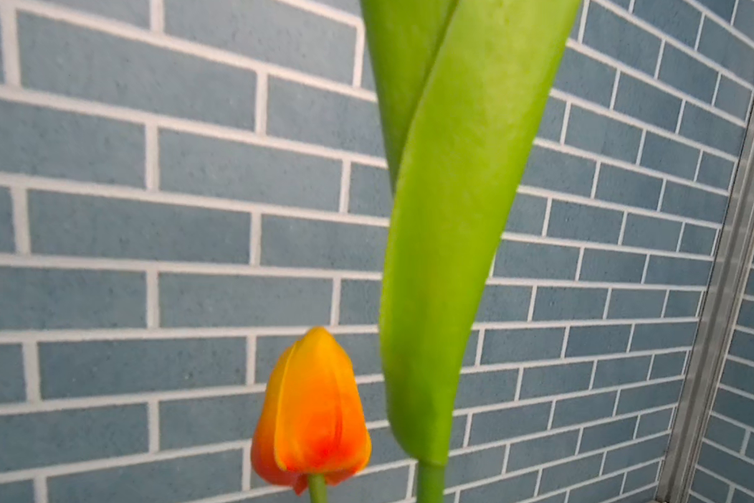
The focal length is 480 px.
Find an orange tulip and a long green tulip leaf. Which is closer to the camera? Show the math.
Orange tulip: pixel (312, 436), depth ≈ 12.8 cm
Long green tulip leaf: pixel (474, 125), depth ≈ 6.0 cm
Depths: 6.0 < 12.8
Closer: long green tulip leaf
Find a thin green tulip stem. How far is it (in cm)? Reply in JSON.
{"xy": [431, 472], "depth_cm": 7.5}
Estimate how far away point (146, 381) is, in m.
0.31
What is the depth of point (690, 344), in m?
0.69
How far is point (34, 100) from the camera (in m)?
0.25
